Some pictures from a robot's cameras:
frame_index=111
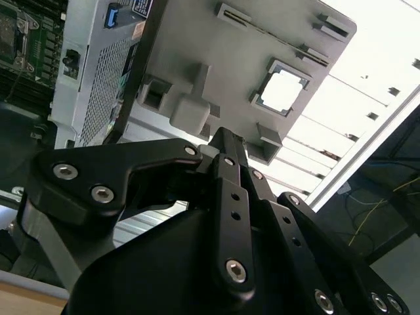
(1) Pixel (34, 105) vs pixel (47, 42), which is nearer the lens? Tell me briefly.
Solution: Pixel (47, 42).
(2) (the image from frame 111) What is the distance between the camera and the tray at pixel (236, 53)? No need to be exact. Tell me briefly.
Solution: It's about 32 cm away.
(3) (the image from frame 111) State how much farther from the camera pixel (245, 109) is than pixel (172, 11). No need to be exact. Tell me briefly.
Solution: 6 cm farther.
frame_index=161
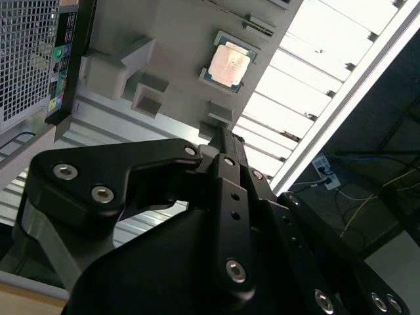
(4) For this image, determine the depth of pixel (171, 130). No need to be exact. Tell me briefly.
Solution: Close to 39 cm.
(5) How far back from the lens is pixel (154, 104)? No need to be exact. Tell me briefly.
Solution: Looks like 36 cm.
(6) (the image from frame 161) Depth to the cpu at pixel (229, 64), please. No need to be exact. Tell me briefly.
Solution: Approximately 32 cm.
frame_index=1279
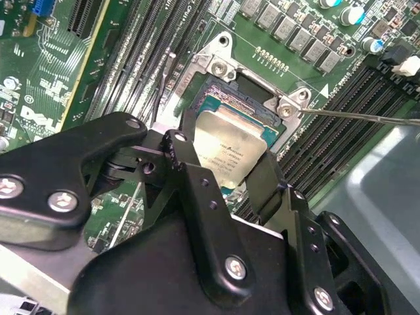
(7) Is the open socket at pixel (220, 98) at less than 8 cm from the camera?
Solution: No.
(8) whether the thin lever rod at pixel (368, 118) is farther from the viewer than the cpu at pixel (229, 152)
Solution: No.
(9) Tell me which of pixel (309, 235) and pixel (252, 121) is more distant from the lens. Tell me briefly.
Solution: Pixel (252, 121) is deeper.
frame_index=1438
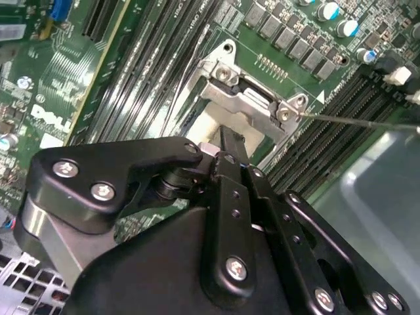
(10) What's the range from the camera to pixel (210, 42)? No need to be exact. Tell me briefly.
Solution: Roughly 15 cm from the viewpoint.
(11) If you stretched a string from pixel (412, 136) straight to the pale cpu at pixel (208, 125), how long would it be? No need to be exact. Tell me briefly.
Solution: Straight line: 13 cm.
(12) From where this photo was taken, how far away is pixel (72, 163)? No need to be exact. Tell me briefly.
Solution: It's roughly 7 cm from the lens.
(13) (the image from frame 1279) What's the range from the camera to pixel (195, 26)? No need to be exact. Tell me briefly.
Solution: Pixel (195, 26) sits about 14 cm away.
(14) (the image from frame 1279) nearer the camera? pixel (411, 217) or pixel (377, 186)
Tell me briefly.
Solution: The closer one is pixel (411, 217).
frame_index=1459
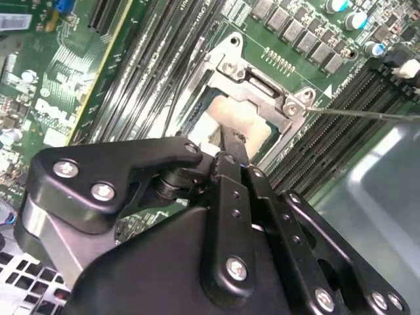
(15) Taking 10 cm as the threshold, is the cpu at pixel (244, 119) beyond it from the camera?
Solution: Yes.
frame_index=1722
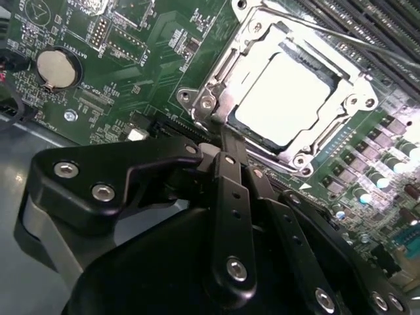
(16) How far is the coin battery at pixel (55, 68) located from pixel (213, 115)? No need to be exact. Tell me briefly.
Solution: Around 9 cm.
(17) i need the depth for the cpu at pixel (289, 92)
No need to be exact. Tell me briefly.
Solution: The camera is 14 cm from the cpu at pixel (289, 92).
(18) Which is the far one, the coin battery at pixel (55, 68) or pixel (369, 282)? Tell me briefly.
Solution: The coin battery at pixel (55, 68) is the farther one.
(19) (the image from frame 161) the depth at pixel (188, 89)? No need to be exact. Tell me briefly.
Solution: 35 cm or so.
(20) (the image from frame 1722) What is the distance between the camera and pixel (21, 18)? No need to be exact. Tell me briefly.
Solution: Roughly 13 cm.
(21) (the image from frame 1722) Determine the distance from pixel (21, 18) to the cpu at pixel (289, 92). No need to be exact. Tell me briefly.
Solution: About 15 cm, straight-line.
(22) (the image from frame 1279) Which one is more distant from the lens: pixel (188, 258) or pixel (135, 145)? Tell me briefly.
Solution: Pixel (135, 145) lies farther out.
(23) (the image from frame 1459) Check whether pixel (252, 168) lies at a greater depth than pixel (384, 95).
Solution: No.
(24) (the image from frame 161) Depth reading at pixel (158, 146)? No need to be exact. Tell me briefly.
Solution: Pixel (158, 146) sits about 10 cm away.
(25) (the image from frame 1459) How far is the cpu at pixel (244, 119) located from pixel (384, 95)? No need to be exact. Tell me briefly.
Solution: It comes to 9 cm.
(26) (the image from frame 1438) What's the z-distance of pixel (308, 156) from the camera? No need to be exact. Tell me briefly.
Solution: 18 cm.
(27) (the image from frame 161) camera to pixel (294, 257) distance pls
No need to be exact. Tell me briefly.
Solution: 8 cm, roughly.
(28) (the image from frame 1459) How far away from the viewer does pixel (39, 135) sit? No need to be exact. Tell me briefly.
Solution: Close to 18 cm.
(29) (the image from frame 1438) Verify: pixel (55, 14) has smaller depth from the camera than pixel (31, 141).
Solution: Yes.
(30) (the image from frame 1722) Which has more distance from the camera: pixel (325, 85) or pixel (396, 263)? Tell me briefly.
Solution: The farther one is pixel (396, 263).
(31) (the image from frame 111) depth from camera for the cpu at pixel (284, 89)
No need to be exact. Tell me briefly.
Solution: Close to 33 cm.
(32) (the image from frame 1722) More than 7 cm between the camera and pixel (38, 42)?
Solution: Yes.
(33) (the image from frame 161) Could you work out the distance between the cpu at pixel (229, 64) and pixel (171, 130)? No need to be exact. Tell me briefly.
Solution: Roughly 13 cm in a straight line.
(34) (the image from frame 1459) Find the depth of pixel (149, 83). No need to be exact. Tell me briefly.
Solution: The depth is 16 cm.
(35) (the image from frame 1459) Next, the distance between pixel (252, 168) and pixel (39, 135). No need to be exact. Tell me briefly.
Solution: roughly 15 cm
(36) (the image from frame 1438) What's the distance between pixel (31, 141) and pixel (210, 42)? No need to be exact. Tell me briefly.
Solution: Roughly 14 cm.
